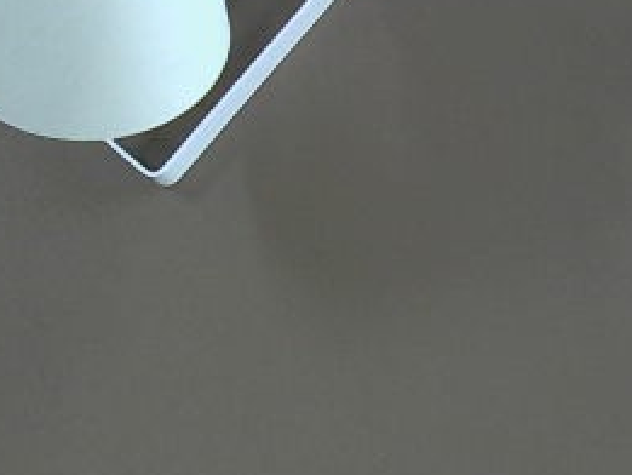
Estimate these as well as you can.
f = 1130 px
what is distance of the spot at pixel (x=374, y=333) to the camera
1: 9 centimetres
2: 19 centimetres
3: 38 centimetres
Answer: 3
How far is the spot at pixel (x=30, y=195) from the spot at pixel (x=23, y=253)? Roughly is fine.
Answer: 2 centimetres
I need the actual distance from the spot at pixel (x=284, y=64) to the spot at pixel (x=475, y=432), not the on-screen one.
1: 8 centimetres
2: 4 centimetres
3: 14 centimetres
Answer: 3
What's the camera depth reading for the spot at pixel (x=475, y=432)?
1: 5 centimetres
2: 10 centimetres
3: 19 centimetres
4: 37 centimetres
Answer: 4
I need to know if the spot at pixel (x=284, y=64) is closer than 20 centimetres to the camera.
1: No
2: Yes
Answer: 1
